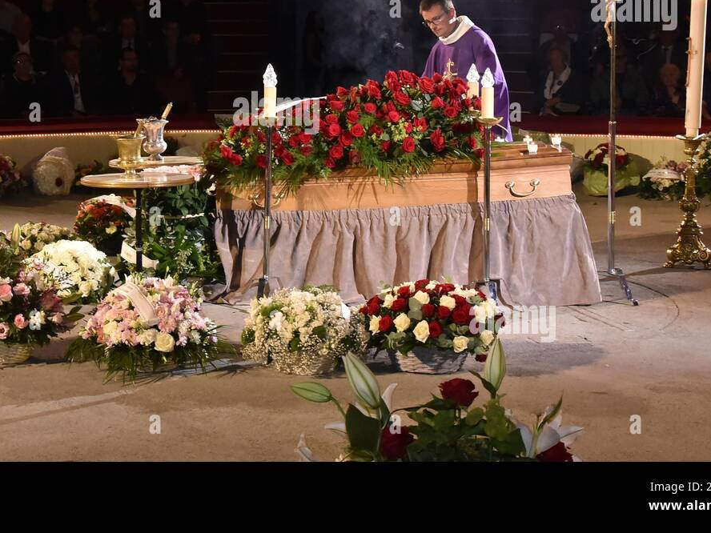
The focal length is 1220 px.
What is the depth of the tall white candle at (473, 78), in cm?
687.9
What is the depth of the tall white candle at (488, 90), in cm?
637.1
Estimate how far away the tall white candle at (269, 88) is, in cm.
636.7
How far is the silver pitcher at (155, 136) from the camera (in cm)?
652.0
